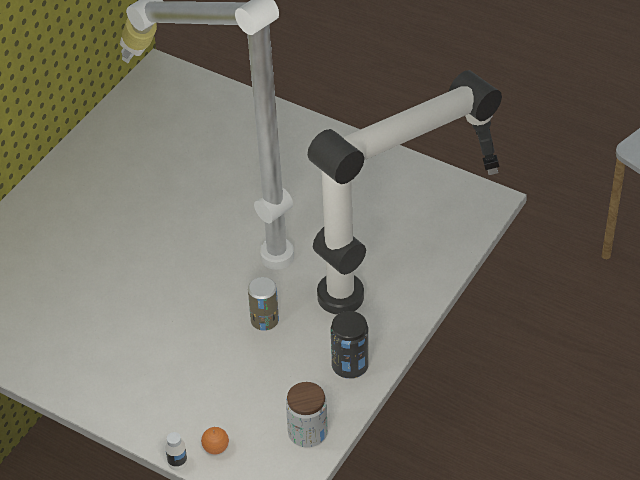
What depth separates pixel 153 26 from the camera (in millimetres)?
3669

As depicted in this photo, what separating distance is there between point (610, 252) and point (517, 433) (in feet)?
2.434

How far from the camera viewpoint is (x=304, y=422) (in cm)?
339.3

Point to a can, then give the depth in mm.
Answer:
[263,303], 3614 mm

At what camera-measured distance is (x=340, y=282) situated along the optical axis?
366.3 cm

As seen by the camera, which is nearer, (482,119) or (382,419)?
(482,119)

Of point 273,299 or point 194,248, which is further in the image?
point 194,248

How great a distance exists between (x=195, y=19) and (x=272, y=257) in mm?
654

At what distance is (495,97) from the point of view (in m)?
3.627

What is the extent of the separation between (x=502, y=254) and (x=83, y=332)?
170.6cm

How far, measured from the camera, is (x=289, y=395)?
3.400 meters

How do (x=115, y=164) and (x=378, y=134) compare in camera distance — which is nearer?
(x=378, y=134)

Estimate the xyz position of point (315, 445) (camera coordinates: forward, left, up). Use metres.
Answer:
(3.461, 0.010, -0.447)

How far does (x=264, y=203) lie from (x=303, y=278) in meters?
0.237

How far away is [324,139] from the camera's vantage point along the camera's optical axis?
11.097ft

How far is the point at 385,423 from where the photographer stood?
14.935ft

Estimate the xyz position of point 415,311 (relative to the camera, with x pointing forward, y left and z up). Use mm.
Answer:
(3719, -223, -167)

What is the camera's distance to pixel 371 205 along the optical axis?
395.3 cm
